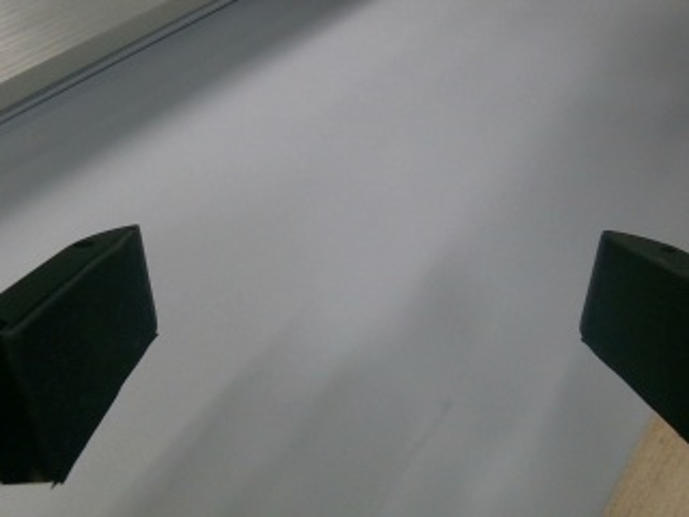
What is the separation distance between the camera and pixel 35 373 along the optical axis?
6.4cm

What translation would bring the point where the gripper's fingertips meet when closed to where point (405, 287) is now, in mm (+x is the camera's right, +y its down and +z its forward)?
(12, 7, 41)

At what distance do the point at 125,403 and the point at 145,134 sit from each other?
0.107 metres

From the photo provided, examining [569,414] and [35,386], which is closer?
[35,386]

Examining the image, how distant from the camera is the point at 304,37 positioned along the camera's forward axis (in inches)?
8.84

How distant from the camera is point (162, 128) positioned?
186 mm

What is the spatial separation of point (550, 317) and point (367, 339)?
2.35 inches

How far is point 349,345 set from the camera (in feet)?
0.463

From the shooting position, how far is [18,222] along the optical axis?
158mm

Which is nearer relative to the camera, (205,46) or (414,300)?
(414,300)

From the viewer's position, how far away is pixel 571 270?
16.1cm

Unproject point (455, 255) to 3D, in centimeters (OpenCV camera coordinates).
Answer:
(3.8, -0.1, 16.1)

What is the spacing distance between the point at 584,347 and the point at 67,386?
0.139 meters

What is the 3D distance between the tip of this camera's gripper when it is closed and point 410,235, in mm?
56

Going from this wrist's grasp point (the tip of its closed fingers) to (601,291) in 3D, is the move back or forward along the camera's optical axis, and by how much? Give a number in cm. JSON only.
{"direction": "back", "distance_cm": 2.3}

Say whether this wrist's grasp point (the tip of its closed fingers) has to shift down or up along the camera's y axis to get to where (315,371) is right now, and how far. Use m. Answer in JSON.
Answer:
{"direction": "down", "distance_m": 0.031}

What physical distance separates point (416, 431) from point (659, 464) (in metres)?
0.066

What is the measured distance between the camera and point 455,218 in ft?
0.557

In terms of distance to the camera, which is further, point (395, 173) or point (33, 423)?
point (395, 173)

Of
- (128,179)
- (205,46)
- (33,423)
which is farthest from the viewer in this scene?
(205,46)

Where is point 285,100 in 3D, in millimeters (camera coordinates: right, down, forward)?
(-25, -68, 199)

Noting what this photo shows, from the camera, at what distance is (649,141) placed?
0.200m

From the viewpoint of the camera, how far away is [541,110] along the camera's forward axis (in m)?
0.205

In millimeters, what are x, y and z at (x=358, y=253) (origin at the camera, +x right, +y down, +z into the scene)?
(5, -2, 159)

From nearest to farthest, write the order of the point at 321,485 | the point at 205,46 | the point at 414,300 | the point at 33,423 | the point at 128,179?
the point at 33,423 < the point at 321,485 < the point at 414,300 < the point at 128,179 < the point at 205,46

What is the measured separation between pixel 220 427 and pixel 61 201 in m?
0.102
